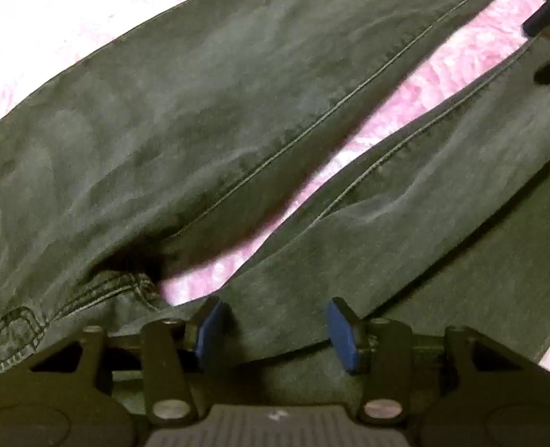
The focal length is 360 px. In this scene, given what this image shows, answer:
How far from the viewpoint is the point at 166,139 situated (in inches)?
8.85

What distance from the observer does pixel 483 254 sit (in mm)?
179

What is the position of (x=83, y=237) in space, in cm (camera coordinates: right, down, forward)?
(-11.0, 0.8, 18.7)

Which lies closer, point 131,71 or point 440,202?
point 440,202

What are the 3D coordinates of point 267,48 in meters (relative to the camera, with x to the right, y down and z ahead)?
(-0.006, -0.141, 0.269)

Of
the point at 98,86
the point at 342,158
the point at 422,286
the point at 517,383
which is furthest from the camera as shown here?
the point at 98,86

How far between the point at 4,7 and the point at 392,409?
2.273 feet

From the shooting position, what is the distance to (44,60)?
0.309 m

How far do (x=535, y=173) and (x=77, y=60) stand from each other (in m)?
0.406

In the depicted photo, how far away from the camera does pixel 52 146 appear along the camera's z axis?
242 mm

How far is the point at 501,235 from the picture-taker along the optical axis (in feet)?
0.593

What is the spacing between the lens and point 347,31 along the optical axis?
270mm

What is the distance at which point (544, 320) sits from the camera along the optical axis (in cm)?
15.7

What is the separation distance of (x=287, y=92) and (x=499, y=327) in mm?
205

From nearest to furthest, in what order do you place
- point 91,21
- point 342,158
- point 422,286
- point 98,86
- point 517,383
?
point 517,383
point 422,286
point 342,158
point 98,86
point 91,21

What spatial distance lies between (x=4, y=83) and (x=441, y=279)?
0.465m

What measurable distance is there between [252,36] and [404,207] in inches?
7.72

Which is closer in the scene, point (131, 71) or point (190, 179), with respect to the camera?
point (190, 179)

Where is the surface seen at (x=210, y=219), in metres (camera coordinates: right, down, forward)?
(-0.035, -0.002, 0.194)

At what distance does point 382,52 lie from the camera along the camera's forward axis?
25.7 cm

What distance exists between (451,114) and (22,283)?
30.7 cm

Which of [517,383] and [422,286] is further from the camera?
[422,286]

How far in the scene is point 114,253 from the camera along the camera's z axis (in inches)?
6.86
